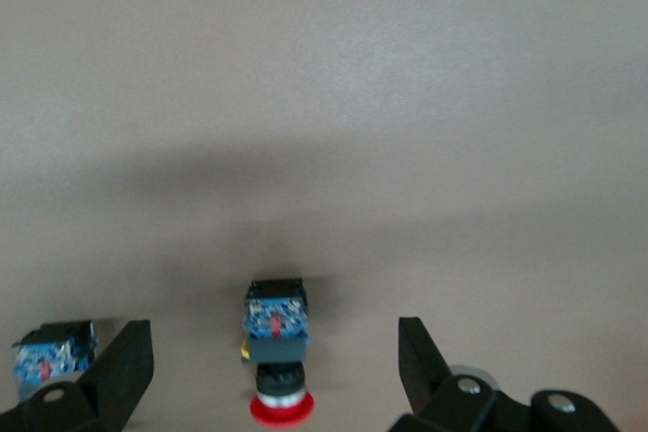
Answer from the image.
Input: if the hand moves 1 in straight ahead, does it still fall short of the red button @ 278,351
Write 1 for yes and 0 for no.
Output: 1
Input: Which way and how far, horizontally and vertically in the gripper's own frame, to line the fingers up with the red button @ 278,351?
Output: left 0.1 in, then down 1.8 in
